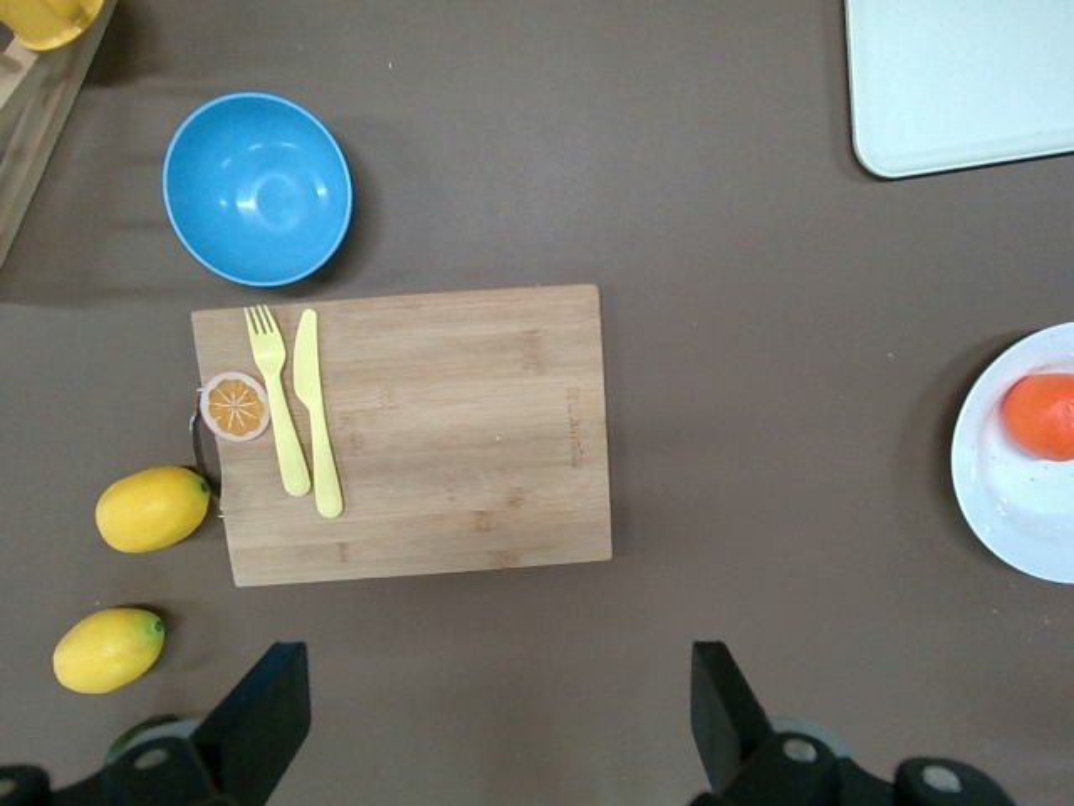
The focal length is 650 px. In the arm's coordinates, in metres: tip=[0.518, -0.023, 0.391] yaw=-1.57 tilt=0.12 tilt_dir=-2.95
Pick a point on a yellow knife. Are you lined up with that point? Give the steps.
Yellow knife: at (307, 356)
Where the gripper would land: (518, 391)
Offset right in the picture ≈ -0.169 m
Offset up in the picture ≈ 0.034 m
Picture right, in the arm's axes = (cos(yaw), sin(yaw)) = (cos(-1.57), sin(-1.57)) = (0.001, -1.000)
Picture up, in the arm's axes = (-sin(yaw), cos(yaw)) = (1.000, 0.001)
Move = offset right × picture right + offset up × picture up = -0.169 × (0.001, -1.000) + 0.034 × (1.000, 0.001) = (0.034, 0.169) m
New position = tip + move = (0.518, -0.023) + (0.034, 0.169) = (0.552, 0.146) m
Distance to move = √(0.034² + 0.169²) = 0.172 m
Lined up (within 0.02 m)? 0.172 ≥ 0.02, so no
